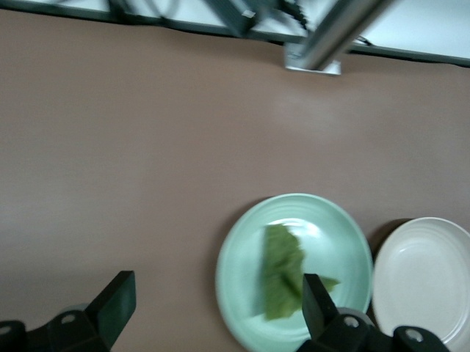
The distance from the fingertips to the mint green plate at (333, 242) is 25.4 centimeters.
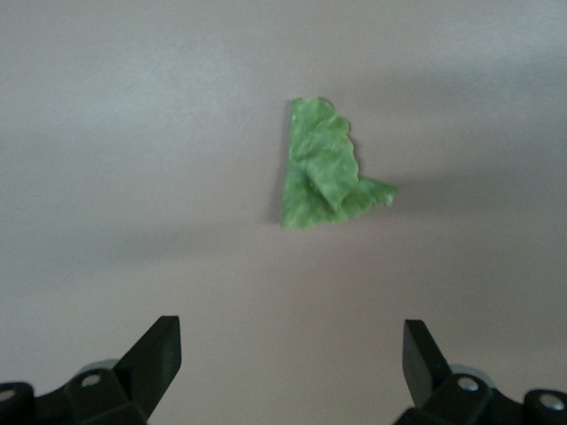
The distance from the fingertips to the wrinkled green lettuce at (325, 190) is 17.4 centimeters.
